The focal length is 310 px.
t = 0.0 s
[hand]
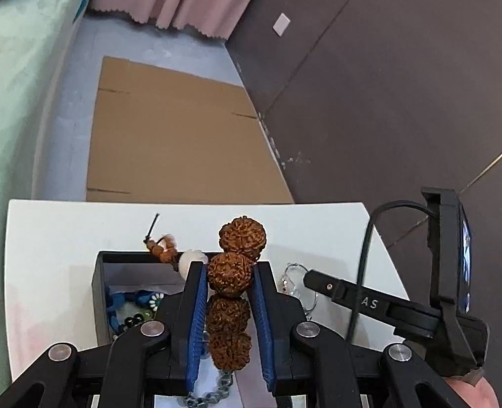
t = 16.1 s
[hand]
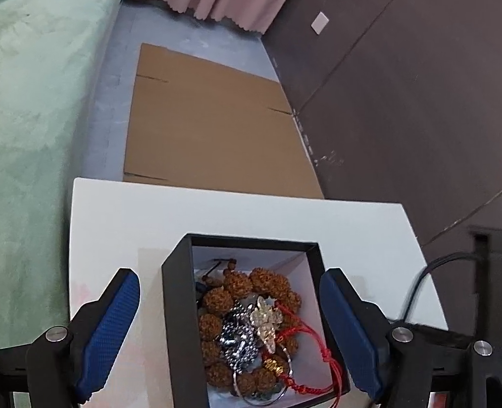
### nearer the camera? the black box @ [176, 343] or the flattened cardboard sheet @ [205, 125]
The black box is closer.

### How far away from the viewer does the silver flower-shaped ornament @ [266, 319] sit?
Roughly 0.194 m.

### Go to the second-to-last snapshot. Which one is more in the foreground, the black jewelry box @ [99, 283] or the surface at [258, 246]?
The surface at [258, 246] is closer.

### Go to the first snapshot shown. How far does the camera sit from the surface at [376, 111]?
The camera is 0.804 m from the surface at [376, 111].

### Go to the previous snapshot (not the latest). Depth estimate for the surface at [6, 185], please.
0.206 m.

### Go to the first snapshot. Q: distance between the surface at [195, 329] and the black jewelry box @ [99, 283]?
Roughly 0.089 m in a straight line.

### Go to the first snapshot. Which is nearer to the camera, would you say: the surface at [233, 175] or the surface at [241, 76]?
The surface at [233, 175], by the look of it.

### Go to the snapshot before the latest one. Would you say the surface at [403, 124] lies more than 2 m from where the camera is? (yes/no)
no

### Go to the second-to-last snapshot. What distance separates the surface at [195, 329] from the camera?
Approximately 0.087 m.

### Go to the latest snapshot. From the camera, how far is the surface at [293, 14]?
Maybe 1.317 m.

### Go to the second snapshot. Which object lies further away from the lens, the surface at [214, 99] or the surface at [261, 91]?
The surface at [261, 91], I'd say.

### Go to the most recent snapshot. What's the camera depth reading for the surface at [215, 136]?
The surface at [215, 136] sits about 0.981 m away.

